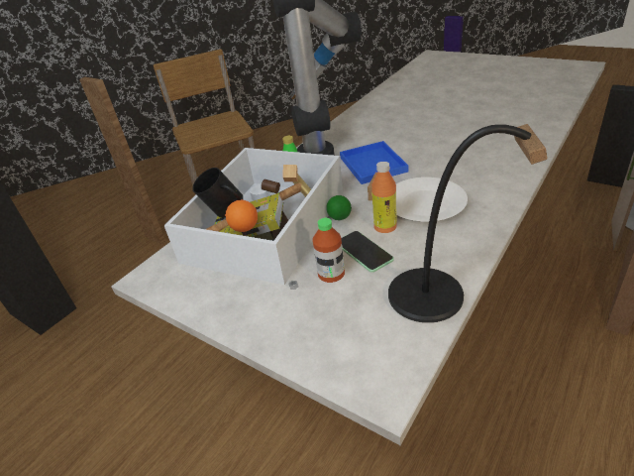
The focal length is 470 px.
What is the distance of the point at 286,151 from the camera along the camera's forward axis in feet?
4.597

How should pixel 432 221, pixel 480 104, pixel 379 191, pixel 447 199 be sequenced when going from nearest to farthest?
pixel 432 221 → pixel 379 191 → pixel 447 199 → pixel 480 104

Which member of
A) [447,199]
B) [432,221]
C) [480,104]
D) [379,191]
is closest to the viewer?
[432,221]

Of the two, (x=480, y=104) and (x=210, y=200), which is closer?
(x=210, y=200)

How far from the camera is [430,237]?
35.66 inches

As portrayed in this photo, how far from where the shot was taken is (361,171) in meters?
1.457

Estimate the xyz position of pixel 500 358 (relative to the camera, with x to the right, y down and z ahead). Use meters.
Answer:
(0.740, 0.485, 1.910)

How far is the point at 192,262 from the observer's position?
3.858 ft

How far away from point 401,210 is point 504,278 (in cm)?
124.0

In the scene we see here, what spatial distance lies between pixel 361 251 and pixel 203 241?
0.374 metres

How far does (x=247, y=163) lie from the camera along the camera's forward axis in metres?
1.418

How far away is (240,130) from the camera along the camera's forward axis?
2.859 meters

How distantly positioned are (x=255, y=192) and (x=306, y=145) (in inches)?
10.08

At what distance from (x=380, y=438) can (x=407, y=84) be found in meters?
1.397

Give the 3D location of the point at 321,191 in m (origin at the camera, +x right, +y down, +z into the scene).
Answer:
(0.011, -0.118, 1.219)

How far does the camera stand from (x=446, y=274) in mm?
1033

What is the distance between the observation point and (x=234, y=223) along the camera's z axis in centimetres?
111.0

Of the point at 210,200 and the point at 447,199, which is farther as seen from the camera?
the point at 447,199

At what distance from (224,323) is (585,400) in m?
1.433

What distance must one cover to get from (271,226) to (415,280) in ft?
1.220

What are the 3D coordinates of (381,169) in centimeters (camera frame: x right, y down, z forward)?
(15.1, -16.1, 110.7)

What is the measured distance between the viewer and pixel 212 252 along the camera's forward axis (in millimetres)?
1121
